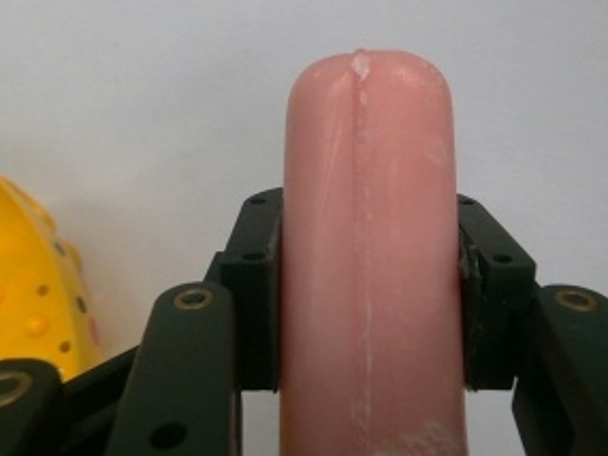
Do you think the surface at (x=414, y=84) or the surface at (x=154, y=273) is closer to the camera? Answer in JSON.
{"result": "surface at (x=414, y=84)"}
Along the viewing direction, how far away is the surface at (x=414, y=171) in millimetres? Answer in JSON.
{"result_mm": 84}
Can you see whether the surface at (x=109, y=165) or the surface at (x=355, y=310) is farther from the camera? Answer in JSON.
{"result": "surface at (x=109, y=165)"}
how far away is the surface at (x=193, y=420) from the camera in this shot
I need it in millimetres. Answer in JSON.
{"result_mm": 53}
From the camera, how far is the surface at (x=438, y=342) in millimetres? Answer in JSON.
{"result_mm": 79}
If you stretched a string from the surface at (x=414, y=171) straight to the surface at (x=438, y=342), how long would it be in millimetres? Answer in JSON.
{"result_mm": 31}
